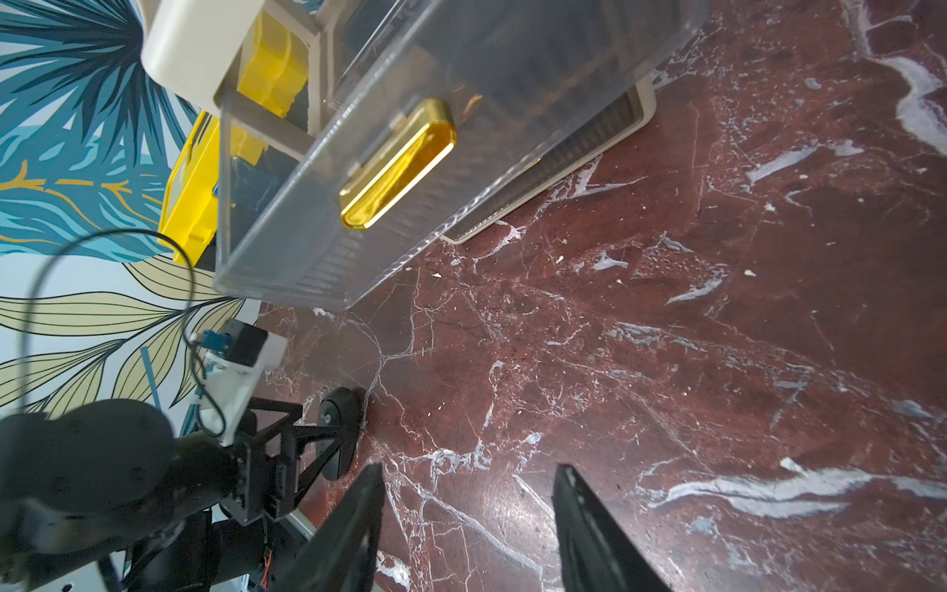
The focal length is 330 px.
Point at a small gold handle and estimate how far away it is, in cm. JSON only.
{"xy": [422, 140], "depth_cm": 9.5}
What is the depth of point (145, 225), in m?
0.588
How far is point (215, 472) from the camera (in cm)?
26.6
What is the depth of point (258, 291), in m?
0.146
